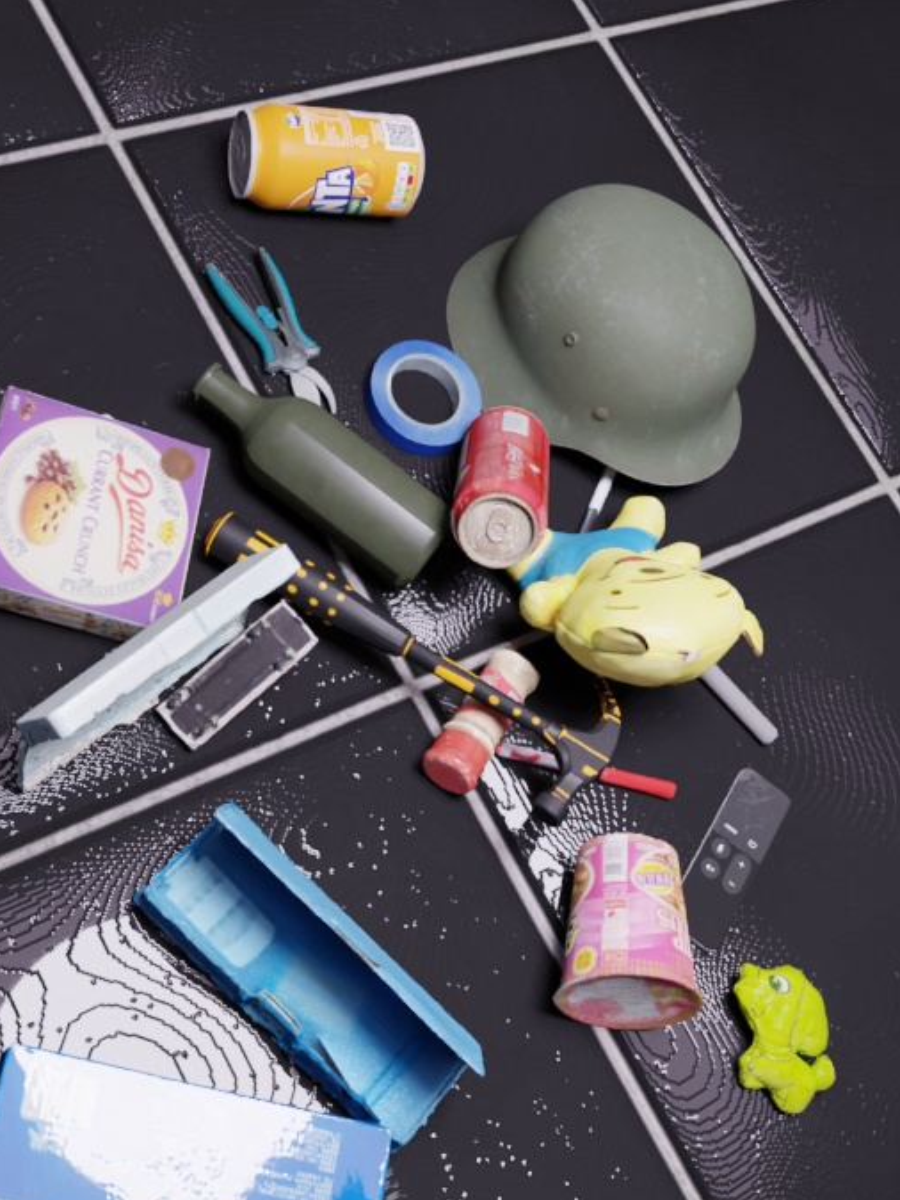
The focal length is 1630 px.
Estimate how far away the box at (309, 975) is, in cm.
101.2
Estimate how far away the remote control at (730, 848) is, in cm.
119.4
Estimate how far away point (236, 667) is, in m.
1.08
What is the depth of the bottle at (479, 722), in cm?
115.2
